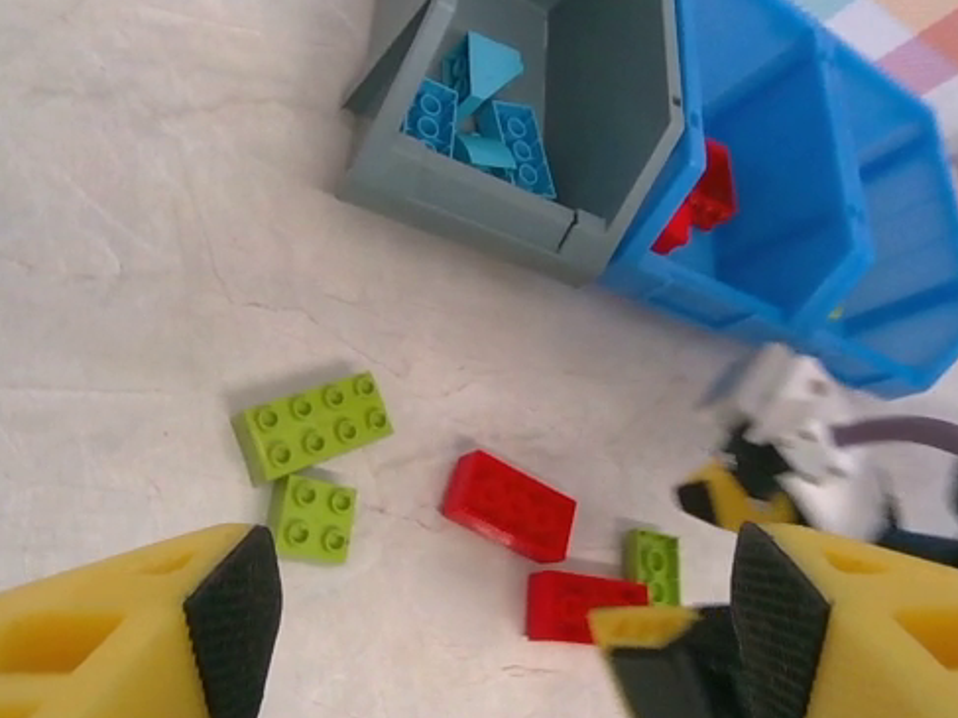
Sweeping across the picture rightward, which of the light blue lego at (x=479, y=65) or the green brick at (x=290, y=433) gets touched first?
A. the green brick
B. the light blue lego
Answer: A
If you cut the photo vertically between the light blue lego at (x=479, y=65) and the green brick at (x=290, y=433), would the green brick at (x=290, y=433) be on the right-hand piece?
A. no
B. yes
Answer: A
